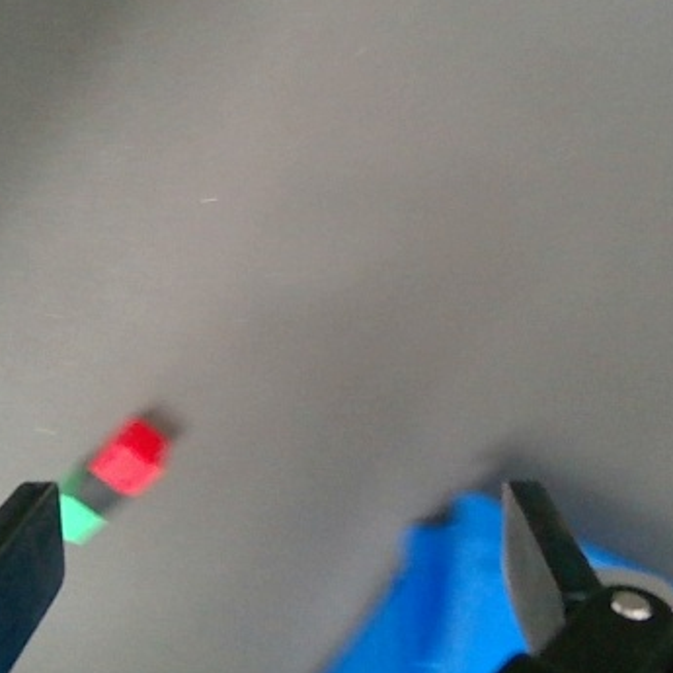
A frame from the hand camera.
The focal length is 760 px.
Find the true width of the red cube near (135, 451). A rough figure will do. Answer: approx. 5 cm
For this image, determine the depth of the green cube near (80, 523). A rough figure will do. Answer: approx. 60 cm
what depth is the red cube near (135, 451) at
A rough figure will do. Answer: approx. 55 cm
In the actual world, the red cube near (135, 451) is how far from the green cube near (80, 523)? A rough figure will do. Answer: approx. 10 cm
